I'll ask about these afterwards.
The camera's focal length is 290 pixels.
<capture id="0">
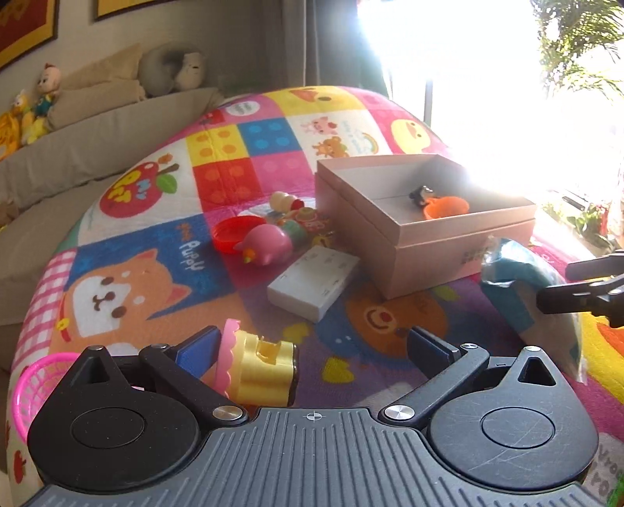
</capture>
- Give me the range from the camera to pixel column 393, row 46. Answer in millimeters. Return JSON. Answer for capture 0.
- {"estimate_mm": 2531}
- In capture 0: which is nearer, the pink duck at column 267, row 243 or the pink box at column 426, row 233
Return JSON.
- {"estimate": "pink box"}
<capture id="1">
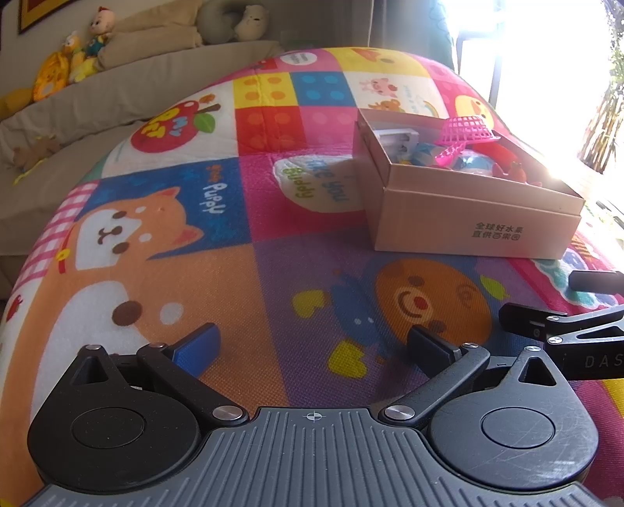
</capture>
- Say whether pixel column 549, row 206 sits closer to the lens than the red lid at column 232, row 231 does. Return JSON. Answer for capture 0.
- {"estimate": false}
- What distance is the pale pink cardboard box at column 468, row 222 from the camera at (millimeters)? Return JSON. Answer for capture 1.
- {"estimate_mm": 191}
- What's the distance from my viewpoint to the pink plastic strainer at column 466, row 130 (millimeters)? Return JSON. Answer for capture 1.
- {"estimate_mm": 265}
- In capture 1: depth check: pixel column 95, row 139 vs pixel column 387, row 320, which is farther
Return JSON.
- {"estimate": "pixel column 95, row 139"}
